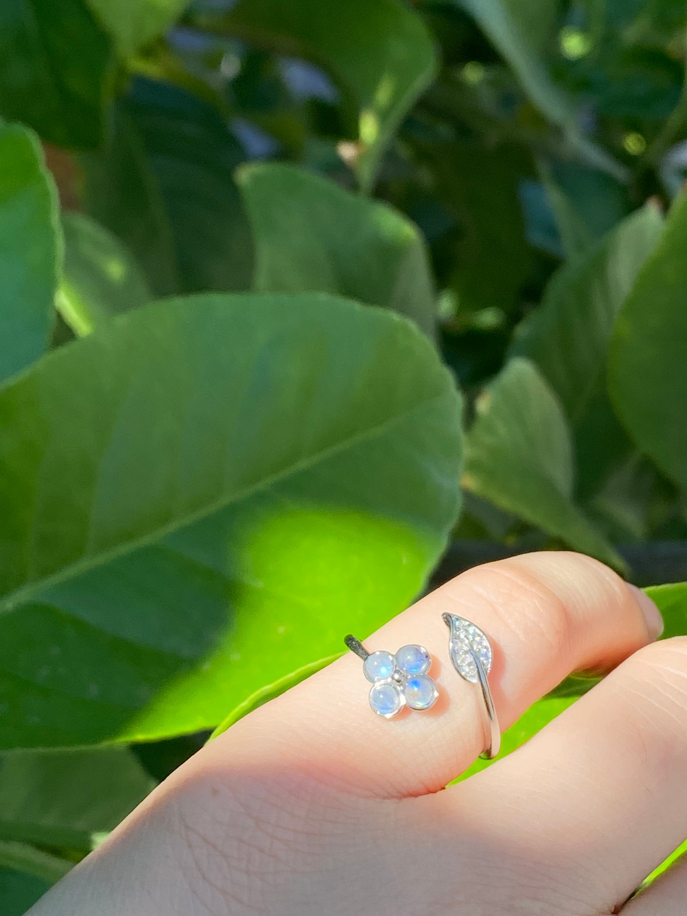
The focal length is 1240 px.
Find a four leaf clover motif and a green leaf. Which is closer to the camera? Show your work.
Four leaf clover motif: pixel (400, 680), depth ≈ 12.5 cm
Green leaf: pixel (173, 189), depth ≈ 24.3 cm
Depths: 12.5 < 24.3
Closer to the camera: four leaf clover motif
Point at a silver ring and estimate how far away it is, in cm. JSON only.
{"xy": [474, 671], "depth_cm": 12.8}
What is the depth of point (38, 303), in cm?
13.6
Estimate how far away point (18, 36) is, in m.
0.181
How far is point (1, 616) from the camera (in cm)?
13.0
